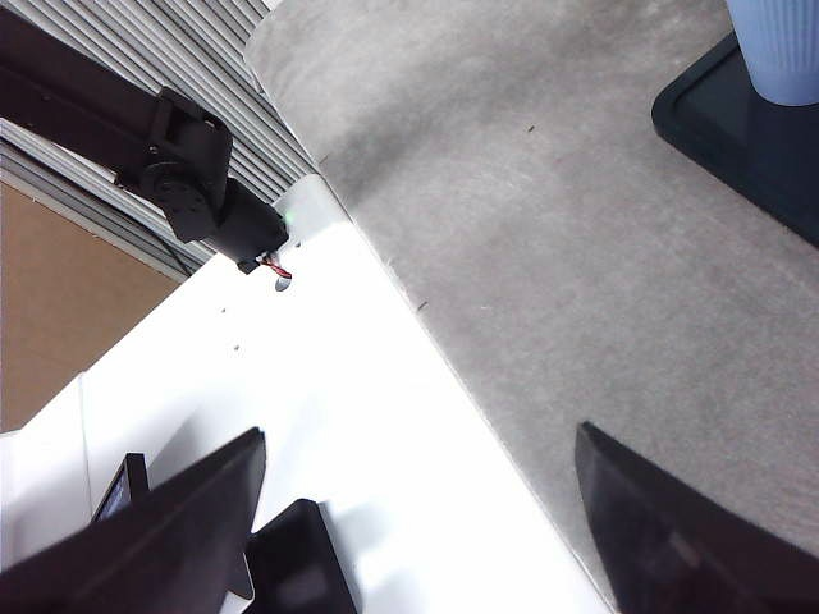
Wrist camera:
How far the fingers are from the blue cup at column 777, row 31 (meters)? 0.29
